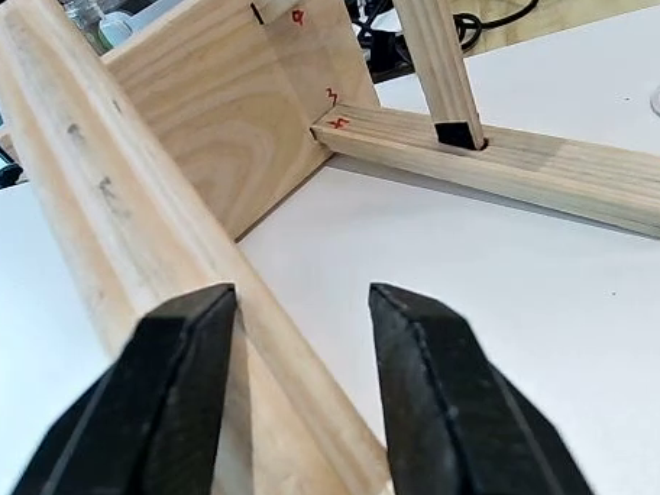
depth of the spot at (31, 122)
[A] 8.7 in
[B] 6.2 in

[B]

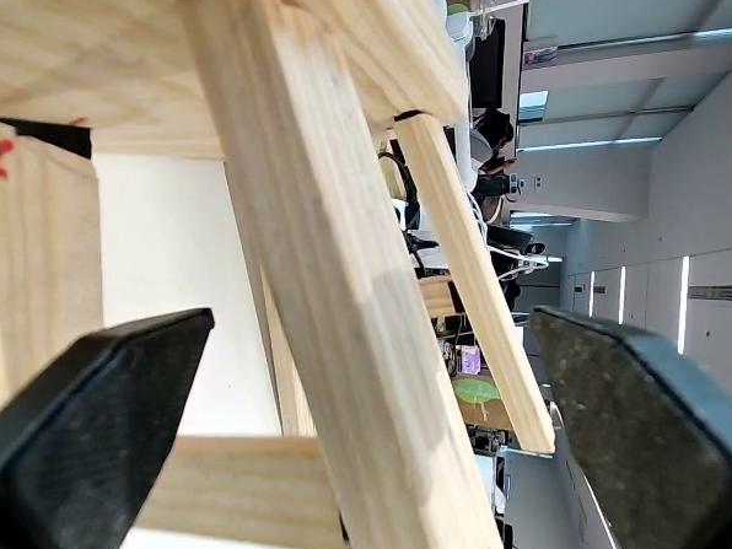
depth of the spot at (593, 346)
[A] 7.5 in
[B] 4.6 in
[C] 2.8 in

[C]

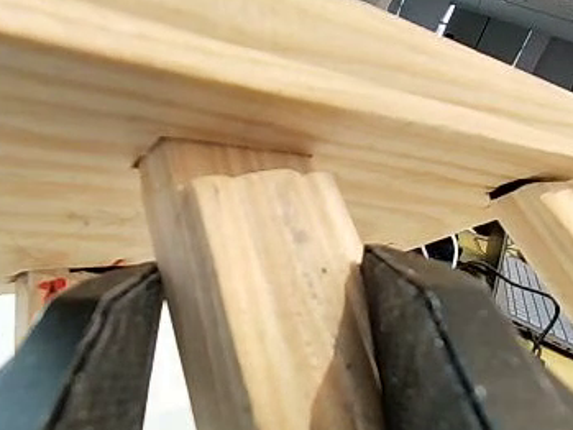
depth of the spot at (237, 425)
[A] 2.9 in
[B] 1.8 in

[A]

